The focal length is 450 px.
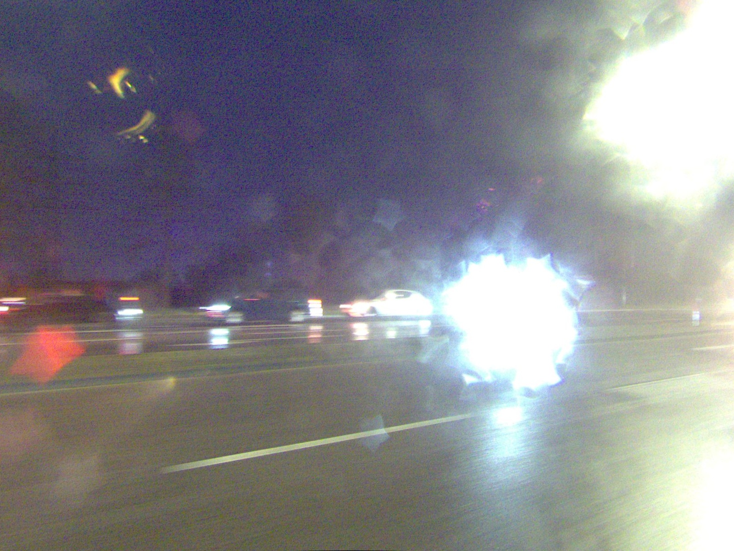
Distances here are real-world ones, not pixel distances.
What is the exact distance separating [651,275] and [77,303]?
68.9 meters

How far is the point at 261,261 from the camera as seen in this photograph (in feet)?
113

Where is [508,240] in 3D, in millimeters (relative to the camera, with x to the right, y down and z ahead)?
(13645, -3261, 44243)

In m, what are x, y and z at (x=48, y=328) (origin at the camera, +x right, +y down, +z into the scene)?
(-9.91, 1.56, 13.74)

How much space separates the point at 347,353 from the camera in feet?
28.0

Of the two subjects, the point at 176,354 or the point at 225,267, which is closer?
the point at 176,354

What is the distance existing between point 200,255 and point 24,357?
2254 cm

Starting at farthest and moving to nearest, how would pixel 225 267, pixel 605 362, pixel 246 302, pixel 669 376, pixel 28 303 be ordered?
pixel 225 267 > pixel 246 302 > pixel 28 303 > pixel 605 362 > pixel 669 376

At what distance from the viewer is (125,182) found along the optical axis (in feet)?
92.2

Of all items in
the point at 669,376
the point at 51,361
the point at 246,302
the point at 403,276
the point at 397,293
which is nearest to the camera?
the point at 51,361

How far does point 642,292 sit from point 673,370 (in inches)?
2437

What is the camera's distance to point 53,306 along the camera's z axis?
1395cm

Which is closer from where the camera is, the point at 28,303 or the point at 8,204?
the point at 28,303

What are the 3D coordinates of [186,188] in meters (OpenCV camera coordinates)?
(-11.99, -5.53, 29.57)

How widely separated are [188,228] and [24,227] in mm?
9464

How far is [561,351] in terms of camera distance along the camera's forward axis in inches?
397

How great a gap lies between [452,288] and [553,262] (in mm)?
12156

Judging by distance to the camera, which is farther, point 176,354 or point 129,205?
point 129,205

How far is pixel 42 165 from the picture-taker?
2764 centimetres

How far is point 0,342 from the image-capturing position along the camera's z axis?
9.62 m

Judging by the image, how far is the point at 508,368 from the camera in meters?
7.92

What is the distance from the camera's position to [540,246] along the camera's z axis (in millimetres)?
66529

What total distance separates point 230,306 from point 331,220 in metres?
16.5
